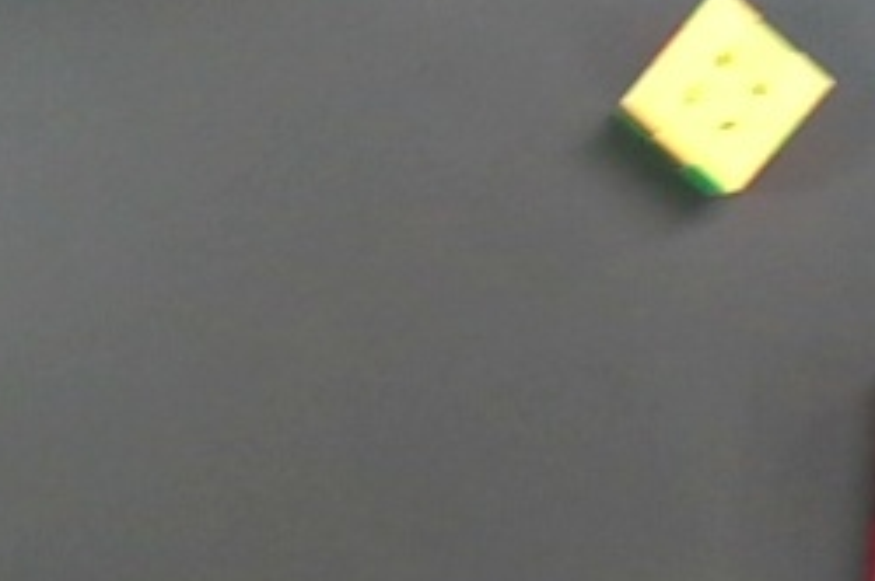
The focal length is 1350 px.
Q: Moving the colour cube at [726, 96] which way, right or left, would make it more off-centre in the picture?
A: right
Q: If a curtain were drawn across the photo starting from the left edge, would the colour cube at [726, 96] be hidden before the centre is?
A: no
